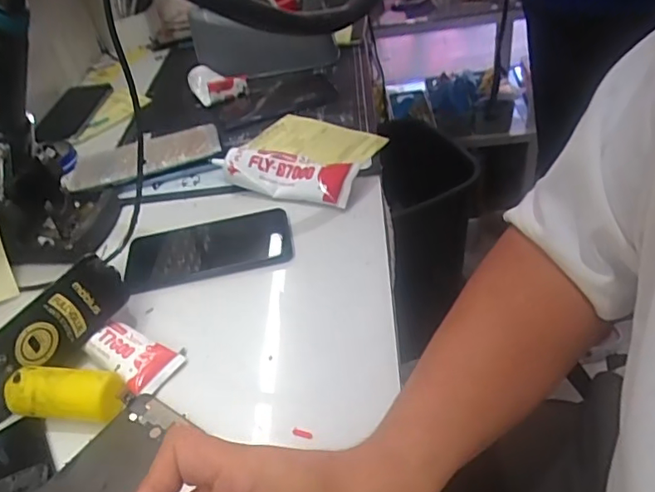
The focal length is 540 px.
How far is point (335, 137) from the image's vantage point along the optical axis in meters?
0.647

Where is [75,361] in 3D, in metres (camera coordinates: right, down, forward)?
(-0.204, 0.093, 0.431)

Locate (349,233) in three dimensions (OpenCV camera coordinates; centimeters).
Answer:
(2.2, -1.3, 54.9)

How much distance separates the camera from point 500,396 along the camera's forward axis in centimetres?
33.0

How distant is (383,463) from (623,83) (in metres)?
0.267

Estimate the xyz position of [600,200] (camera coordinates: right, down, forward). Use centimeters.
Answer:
(16.6, -2.8, 33.7)

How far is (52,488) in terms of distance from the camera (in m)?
0.346

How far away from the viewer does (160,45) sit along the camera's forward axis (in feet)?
3.523

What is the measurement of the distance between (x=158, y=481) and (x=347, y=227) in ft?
1.092

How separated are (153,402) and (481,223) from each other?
1.367 m

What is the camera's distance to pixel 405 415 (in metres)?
0.305

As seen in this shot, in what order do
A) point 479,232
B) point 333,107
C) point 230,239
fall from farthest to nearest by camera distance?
point 479,232 → point 333,107 → point 230,239

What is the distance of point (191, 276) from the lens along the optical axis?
1.630 ft

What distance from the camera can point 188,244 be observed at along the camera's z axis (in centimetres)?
53.9

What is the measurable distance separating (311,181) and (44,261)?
29.4 centimetres

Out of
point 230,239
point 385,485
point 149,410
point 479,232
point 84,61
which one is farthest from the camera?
point 479,232

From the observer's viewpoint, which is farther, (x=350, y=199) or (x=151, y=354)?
(x=350, y=199)

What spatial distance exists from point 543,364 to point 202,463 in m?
0.227

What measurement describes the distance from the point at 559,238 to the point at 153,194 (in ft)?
1.453

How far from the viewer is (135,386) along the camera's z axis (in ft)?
1.321

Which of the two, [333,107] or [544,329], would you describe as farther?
[333,107]

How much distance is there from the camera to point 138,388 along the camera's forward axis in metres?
0.402

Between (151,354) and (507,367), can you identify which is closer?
(507,367)
